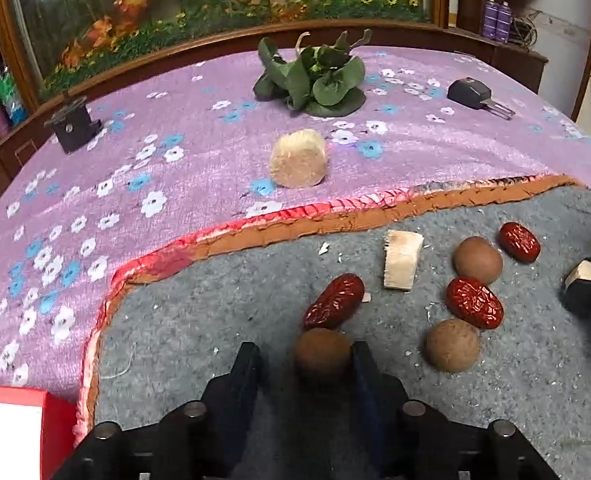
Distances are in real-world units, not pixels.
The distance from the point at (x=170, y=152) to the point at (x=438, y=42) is 137 cm.
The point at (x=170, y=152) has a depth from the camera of 27 cm.
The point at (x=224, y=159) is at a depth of 25 cm.
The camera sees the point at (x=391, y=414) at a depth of 7 cm.
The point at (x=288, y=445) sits 10 cm from the camera.
